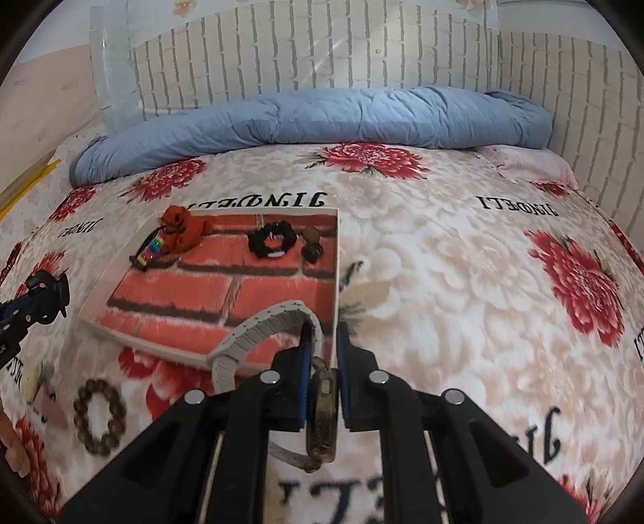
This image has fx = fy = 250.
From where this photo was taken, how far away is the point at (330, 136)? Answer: ~26.0in.
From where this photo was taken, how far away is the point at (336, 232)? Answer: ~12.6in.
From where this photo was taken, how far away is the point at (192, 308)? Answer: ~10.3in.
